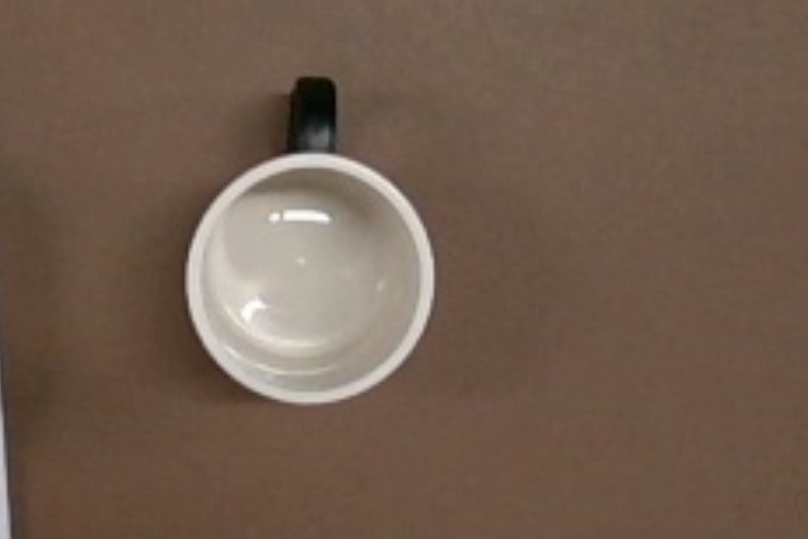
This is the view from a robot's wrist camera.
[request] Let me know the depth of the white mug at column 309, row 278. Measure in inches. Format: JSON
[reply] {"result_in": 23.7}
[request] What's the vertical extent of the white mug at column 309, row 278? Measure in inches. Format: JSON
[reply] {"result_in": 1.6}
